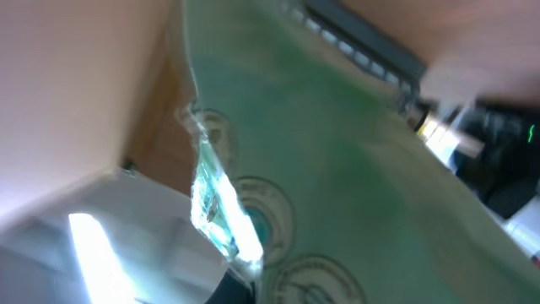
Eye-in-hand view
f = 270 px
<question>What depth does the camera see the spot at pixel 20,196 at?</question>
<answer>Around 62.6 centimeters</answer>
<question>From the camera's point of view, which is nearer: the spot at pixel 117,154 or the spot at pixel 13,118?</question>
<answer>The spot at pixel 13,118</answer>
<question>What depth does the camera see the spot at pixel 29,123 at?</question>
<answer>Around 53.5 centimeters</answer>
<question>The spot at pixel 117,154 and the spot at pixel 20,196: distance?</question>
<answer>Around 40.1 centimeters</answer>
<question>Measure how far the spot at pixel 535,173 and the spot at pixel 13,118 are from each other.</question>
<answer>Around 84.2 centimeters</answer>
